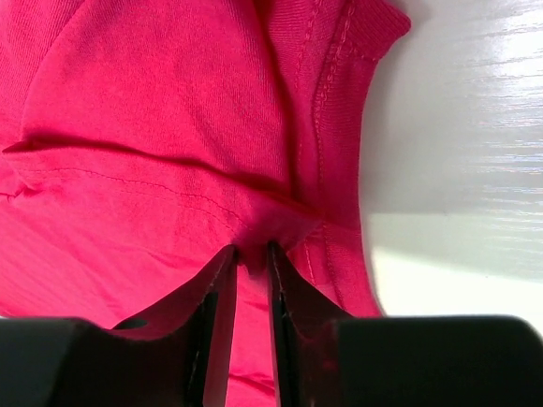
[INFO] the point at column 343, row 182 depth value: 13.8 centimetres
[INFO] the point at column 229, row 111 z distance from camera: 13.3 centimetres
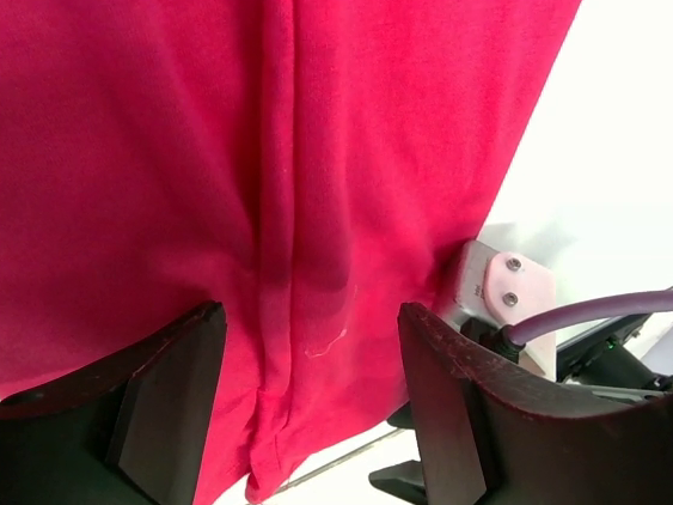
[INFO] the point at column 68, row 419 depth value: 6.9 centimetres
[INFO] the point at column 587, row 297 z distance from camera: 39.8 centimetres
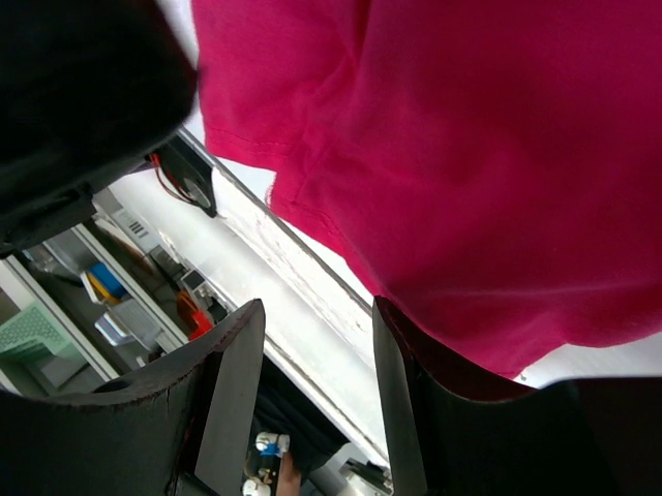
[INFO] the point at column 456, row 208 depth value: 11.1 centimetres
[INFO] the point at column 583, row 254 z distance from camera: 9.1 centimetres
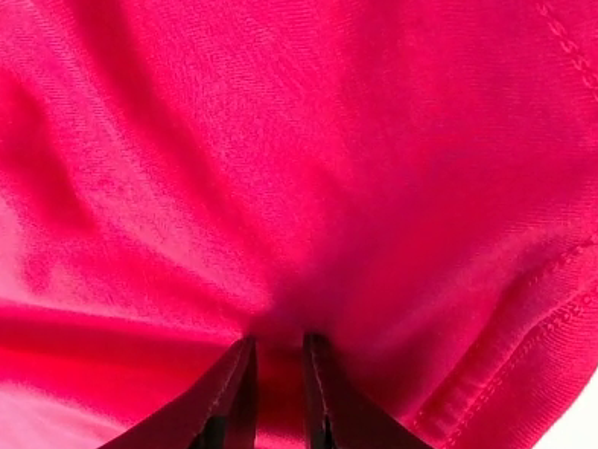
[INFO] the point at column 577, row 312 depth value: 11.0 centimetres
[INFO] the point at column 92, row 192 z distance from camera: 12.4 centimetres
